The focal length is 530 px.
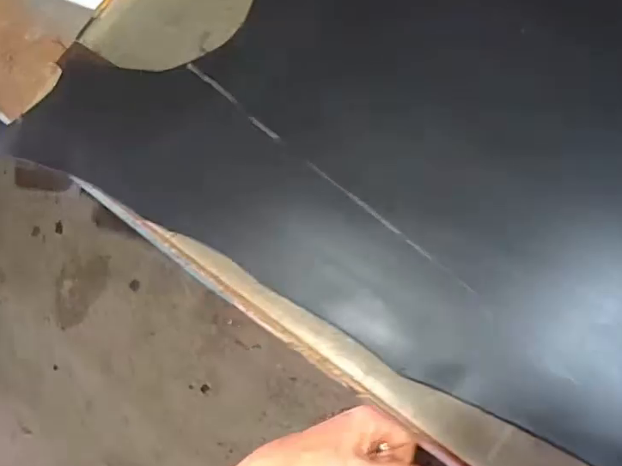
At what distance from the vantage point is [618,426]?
50.2cm

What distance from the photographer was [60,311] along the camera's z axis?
1.551 meters

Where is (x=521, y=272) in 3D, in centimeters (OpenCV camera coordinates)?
(24.0, 4.0, 56.9)

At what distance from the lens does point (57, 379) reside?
148.7 cm

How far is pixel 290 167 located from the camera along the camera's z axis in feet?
2.107

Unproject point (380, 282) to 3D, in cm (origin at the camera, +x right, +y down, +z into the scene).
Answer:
(7.8, 5.5, 58.5)

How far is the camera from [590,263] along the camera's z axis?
56.4cm

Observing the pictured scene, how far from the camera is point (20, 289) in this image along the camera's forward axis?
1612 millimetres

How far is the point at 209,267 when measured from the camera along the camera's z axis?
62.4 cm

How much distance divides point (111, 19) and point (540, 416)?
829 millimetres

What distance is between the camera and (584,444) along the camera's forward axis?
0.503 meters

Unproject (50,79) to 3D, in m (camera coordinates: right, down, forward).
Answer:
(-0.400, -0.250, 0.722)

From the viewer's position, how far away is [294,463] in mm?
390

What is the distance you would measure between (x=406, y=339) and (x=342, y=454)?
19.8cm
